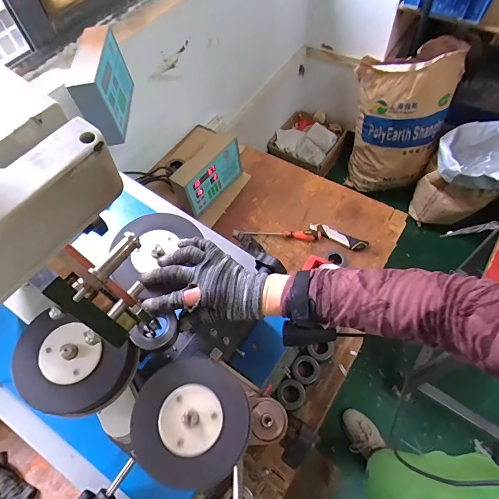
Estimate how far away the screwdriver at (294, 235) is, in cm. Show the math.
Edges: (239, 233), (320, 233)
Physical size across the line of sight ≈ 23.0 cm
Size in the image = 320 - 239 = 81 px
Focal length ≈ 350 px
Depth = focal length · physical size / size in the image = 350 · 23.0 / 81 = 99.4 cm
